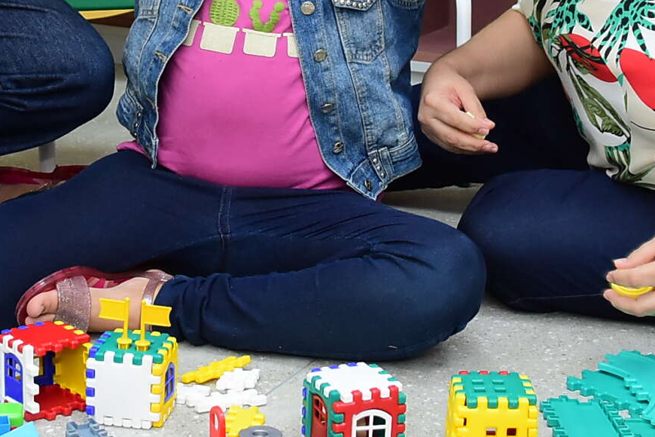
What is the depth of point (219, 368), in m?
1.712
